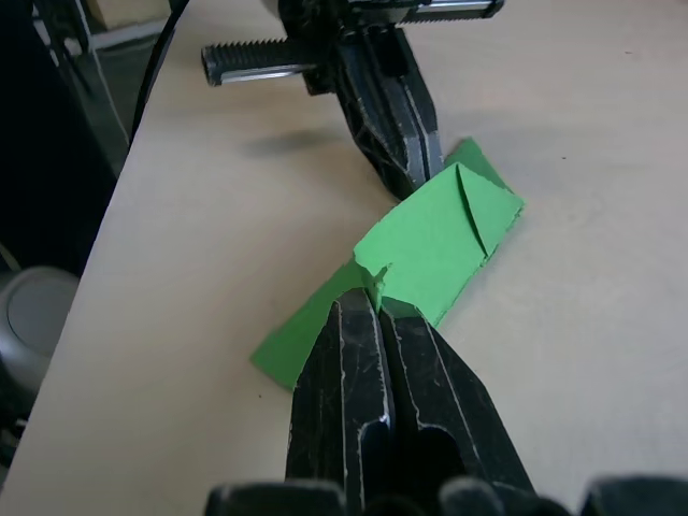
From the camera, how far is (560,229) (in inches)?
6.13

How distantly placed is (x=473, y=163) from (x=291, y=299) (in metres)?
0.099

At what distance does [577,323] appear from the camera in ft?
0.423

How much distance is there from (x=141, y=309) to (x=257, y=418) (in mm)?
52

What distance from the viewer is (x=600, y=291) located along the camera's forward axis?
0.449ft

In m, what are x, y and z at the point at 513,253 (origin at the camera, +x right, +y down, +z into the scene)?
(0.059, 0.000, 0.148)

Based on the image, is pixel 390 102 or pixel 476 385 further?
pixel 390 102

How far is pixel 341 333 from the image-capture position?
0.072 m

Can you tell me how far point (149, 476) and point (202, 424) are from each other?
0.053 feet

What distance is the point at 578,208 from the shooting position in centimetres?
16.4

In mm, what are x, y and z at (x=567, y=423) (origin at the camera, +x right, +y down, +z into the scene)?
(58, 44, 108)

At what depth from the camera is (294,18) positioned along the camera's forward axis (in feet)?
0.538

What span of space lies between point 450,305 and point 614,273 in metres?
0.061

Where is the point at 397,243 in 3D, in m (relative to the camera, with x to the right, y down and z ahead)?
(0.015, -0.003, 0.123)

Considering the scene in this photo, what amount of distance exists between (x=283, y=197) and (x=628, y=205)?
138 millimetres

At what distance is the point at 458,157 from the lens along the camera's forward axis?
0.181 m

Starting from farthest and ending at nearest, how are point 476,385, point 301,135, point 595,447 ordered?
point 301,135 > point 595,447 > point 476,385

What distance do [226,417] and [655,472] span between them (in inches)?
4.27

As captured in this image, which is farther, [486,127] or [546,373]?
[486,127]

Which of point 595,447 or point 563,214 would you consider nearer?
point 595,447

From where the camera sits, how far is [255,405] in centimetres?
11.2

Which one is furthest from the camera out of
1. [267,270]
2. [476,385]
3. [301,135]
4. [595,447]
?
[301,135]

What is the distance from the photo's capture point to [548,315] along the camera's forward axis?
0.429 feet
